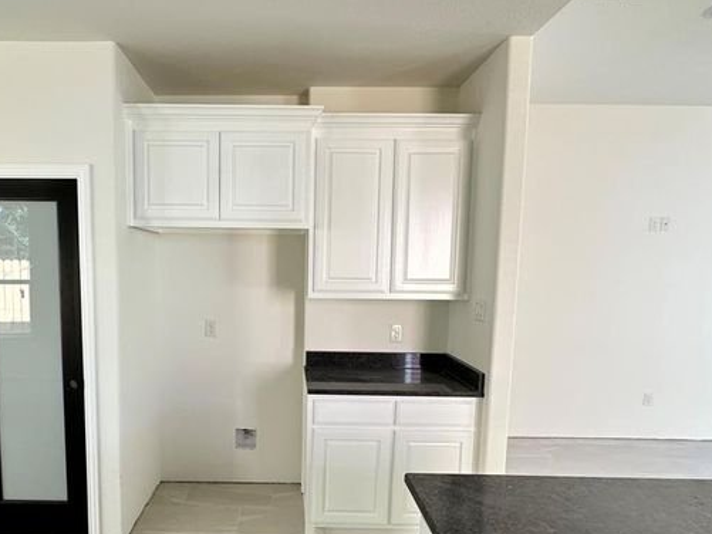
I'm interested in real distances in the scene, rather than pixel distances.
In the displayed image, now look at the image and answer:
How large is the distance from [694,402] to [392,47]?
13.9 feet

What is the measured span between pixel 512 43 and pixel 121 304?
2514mm

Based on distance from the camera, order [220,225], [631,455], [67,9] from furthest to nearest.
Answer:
[631,455], [220,225], [67,9]

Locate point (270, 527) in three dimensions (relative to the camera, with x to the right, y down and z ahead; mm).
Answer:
(-545, 1637, 2690)

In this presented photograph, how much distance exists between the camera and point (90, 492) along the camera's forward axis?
90.9 inches

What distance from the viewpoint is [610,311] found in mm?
4541

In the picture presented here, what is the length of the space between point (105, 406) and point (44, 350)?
1.57ft

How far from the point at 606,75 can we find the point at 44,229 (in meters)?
3.92

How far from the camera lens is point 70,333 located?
2324 millimetres

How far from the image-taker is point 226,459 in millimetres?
3244

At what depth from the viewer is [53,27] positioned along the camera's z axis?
2.17 meters

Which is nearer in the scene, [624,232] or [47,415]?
[47,415]

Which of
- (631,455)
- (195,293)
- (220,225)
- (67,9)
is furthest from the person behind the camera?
(631,455)

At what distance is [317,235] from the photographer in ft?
9.59

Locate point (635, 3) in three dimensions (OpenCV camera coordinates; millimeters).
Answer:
(1357, -1304, 2748)

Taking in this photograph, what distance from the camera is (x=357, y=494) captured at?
2.63 m

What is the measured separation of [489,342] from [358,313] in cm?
92

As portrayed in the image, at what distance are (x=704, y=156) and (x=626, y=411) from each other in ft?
7.61

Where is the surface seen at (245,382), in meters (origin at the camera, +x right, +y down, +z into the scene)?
(-0.85, 0.87, 3.28)

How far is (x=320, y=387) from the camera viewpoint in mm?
2670

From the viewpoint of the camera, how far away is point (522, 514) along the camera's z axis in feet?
4.34

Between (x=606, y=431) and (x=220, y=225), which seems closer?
(x=220, y=225)
